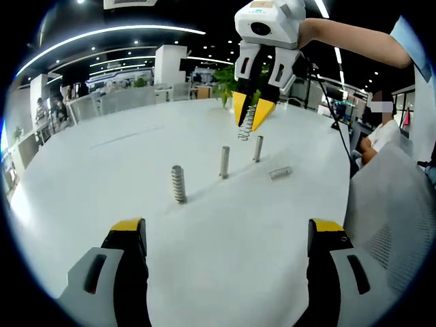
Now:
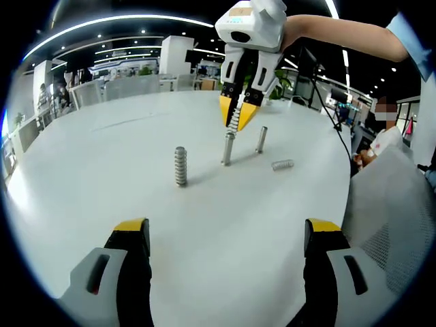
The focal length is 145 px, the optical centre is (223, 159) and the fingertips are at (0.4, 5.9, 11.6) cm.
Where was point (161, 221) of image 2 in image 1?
[161, 236]
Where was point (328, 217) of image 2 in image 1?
[331, 218]
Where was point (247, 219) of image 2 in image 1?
[246, 230]
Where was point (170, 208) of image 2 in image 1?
[170, 224]
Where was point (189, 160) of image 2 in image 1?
[185, 177]
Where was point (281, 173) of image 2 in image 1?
[280, 181]
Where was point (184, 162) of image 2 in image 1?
[181, 180]
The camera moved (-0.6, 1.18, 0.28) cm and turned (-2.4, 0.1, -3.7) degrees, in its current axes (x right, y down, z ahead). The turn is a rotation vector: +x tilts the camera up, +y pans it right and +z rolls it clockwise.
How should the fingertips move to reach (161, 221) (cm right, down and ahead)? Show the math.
Same point in image 1: (161, 236)
Lens distortion: too large to triangulate
Estimated depth ≈ 14.5 cm
Right of the camera ≈ -7.2 cm
Down from the camera ≈ 7.1 cm
Offset = (right, down, depth) - fingertips = (-7.2, 7.1, 14.5) - (0.4, 5.9, 11.6) = (-7.6, 1.2, 2.9) cm
Between the fingers? no
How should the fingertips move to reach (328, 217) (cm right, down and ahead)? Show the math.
Same point in image 1: (331, 218)
Lens distortion: too large to triangulate
Estimated depth ≈ 16.8 cm
Right of the camera ≈ 16.5 cm
Down from the camera ≈ 9.1 cm
Offset = (right, down, depth) - fingertips = (16.5, 9.1, 16.8) - (0.4, 5.9, 11.6) = (16.1, 3.2, 5.2) cm
Between the fingers? no
